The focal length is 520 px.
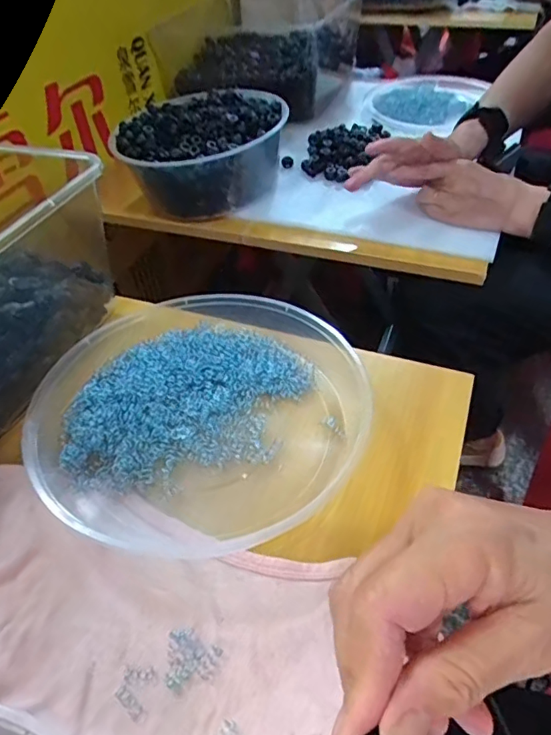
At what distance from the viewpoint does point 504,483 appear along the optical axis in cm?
92.0

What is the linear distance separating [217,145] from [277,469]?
0.445m

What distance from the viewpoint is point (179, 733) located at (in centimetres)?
25.8

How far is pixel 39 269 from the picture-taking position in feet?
1.447

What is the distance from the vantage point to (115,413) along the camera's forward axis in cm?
37.8

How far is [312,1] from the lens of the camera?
1048 millimetres

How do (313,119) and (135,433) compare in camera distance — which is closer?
(135,433)

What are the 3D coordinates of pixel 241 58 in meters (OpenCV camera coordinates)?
(-0.061, -0.547, 0.913)

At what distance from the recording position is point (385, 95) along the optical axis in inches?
35.78

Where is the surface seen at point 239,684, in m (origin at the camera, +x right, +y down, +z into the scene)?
(-0.019, 0.167, 0.271)

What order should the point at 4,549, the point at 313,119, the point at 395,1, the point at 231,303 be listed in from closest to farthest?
the point at 4,549 → the point at 231,303 → the point at 313,119 → the point at 395,1

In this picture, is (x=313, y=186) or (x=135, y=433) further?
(x=313, y=186)

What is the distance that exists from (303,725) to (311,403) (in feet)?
0.684

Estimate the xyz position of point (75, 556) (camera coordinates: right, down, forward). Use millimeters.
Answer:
(-124, 117, 318)

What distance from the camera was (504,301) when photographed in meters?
0.597

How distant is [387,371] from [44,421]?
263 millimetres

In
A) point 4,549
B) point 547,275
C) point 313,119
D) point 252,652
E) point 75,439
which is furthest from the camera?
point 313,119

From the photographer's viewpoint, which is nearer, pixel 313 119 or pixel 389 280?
pixel 389 280

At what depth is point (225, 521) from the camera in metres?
0.334

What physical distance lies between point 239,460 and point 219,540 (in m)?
0.057

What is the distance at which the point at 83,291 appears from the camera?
1.406 feet

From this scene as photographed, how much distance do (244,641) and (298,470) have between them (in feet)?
0.373

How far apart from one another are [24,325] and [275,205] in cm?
41.7
